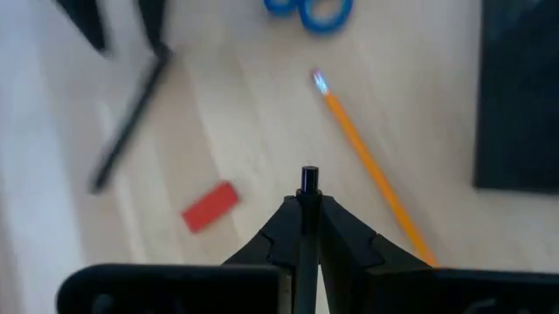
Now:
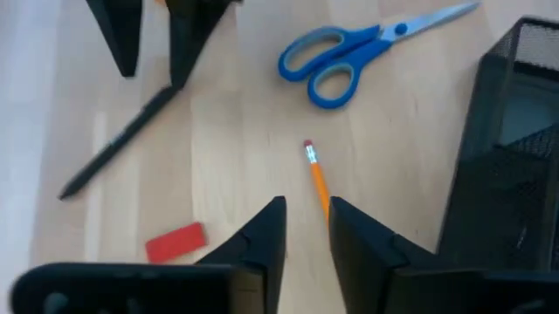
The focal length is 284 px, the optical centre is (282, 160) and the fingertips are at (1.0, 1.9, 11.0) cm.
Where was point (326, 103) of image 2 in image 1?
[324, 24]
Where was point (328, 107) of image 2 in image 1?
[328, 29]
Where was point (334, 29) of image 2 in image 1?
out of view
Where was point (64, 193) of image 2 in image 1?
[91, 187]
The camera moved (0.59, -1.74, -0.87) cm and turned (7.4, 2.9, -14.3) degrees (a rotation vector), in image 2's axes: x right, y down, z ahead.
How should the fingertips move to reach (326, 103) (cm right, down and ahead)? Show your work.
Match in image 1: (324, 24)
Lens distortion: small
With the camera's turn undone = (324, 24) rotated by (-7.4, -2.9, 14.3) degrees = (334, 79)
Shift in y = 79 - 103 = -24 px
Pixels from centre = 79 - 160 = -81 px
Depth = (focal length * move down - pixels from centre * move ahead) / shift = (284 * (-1.74) - (-81) * (-0.87)) / (-24) = (-494.16 - 70.47) / (-24) = -564.63 / (-24) = 23.5 cm
Right of the camera = (x - centre x) * depth / focal length = (326 - 282) * 23.5 / 284 = 3.6 cm
Down from the camera = (y - centre y) * depth / focal length = (103 - 160) * 23.5 / 284 = -4.7 cm
From the fingertips = (right, down, depth) - fingertips = (3.6, -4.7, 23.5) - (1.0, 1.9, 11.0) = (2.6, -6.6, 12.5) cm
Between the fingers? no
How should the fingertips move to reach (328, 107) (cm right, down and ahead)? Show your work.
Match in image 1: (328, 29)
Lens distortion: small
With the camera's turn undone = (328, 29) rotated by (-7.4, -2.9, 14.3) degrees = (336, 84)
Shift in y = 84 - 107 = -23 px
Pixels from centre = 84 - 160 = -76 px
Depth = (focal length * move down - pixels from centre * move ahead) / shift = (284 * (-1.74) - (-76) * (-0.87)) / (-23) = (-494.16 - 66.12) / (-23) = -560.28 / (-23) = 24.4 cm
Right of the camera = (x - centre x) * depth / focal length = (328 - 282) * 24.4 / 284 = 4.0 cm
Down from the camera = (y - centre y) * depth / focal length = (107 - 160) * 24.4 / 284 = -4.6 cm
From the fingertips = (right, down, depth) - fingertips = (4.0, -4.6, 24.4) - (1.0, 1.9, 11.0) = (3.0, -6.5, 13.4) cm
Between the fingers? no
